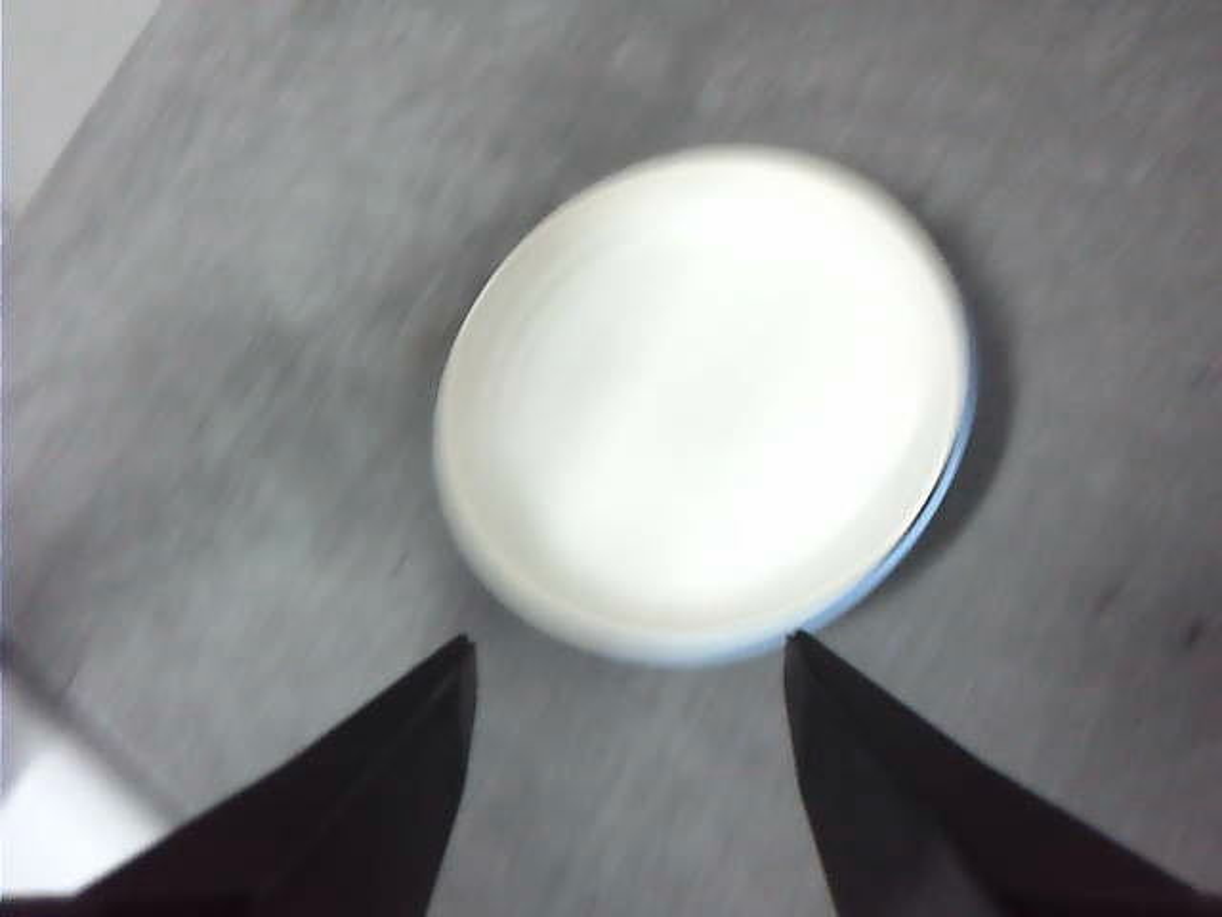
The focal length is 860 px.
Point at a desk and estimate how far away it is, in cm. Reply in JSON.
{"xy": [251, 383], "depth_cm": 46.8}
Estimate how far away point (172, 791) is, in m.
0.40
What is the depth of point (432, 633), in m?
0.37
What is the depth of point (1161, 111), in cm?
31.1
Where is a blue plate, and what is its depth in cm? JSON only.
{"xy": [955, 459], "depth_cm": 27.4}
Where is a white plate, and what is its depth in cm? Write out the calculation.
Position in the image: (703, 398)
Edges: (506, 606), (902, 210)
Size in pixels = sqrt((902 - 506)^2 + (606 - 210)^2) = 560 px
Actual size ≈ 21.7 cm
Depth = focal length * actual size / size in pixels = 860 * 21.7 / 560 = 33.3 cm
